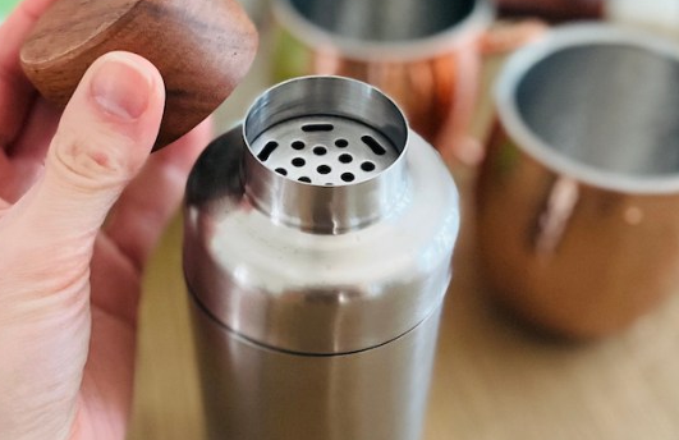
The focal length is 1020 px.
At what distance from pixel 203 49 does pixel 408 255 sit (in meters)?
0.11

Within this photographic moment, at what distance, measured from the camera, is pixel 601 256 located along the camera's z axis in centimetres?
57

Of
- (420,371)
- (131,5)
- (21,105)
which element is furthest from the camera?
(21,105)

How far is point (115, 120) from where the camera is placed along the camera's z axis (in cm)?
37

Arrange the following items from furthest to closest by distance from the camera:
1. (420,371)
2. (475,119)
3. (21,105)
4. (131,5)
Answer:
(475,119), (21,105), (420,371), (131,5)

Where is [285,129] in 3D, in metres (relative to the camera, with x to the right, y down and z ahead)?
(-0.02, -0.04, 0.43)

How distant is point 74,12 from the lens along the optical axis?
0.42 metres

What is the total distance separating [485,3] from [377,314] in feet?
1.16

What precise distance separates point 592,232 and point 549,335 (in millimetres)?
118

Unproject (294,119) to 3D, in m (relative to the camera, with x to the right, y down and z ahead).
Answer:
(-0.02, -0.04, 0.43)

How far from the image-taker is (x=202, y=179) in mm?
412

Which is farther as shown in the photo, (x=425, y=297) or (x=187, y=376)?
(x=187, y=376)

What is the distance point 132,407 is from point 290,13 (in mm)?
268

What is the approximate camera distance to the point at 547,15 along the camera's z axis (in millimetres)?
852

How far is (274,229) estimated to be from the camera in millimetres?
384

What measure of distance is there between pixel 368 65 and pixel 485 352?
0.19m

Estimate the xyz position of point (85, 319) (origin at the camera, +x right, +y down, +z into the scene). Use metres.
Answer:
(-0.11, 0.04, 0.43)

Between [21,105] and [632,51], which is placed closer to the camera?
[21,105]

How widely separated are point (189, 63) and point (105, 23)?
0.11 feet

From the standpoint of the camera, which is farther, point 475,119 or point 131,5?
point 475,119

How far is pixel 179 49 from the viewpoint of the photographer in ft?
1.26

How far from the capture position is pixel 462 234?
2.35ft

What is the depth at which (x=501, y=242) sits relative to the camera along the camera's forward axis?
60 centimetres
